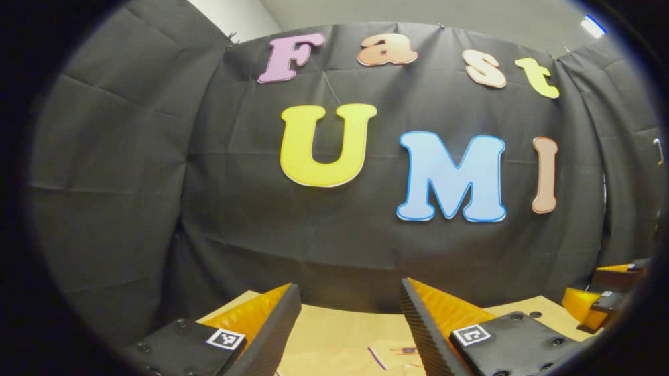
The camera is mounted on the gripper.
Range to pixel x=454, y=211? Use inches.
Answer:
The depth is 23.4 inches.
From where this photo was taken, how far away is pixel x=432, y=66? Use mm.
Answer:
Maybe 680 millimetres.
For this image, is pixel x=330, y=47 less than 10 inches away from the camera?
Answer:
no
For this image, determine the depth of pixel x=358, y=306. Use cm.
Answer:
64.2 centimetres from the camera.
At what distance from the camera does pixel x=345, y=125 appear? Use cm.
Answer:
I'd estimate 73.2 centimetres.
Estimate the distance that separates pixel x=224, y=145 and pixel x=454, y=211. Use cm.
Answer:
It comes to 94.3 centimetres.
